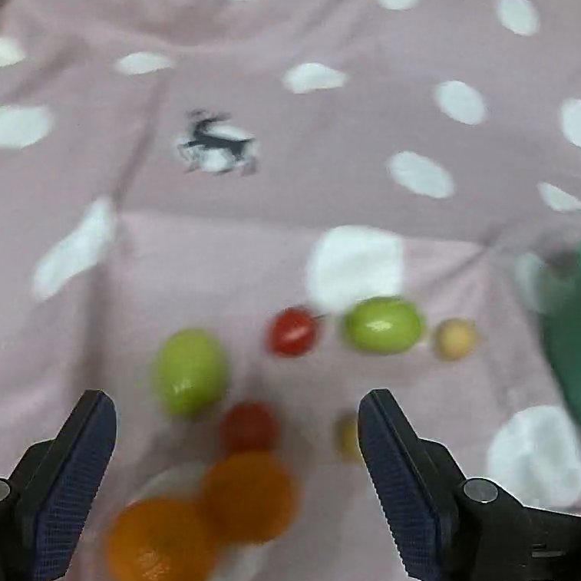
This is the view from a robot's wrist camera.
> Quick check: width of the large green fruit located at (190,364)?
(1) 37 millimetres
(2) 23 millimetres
1
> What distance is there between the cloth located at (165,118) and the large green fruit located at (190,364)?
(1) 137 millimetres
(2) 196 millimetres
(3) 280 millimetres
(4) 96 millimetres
3
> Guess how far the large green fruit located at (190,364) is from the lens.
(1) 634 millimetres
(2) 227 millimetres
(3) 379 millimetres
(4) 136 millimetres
2
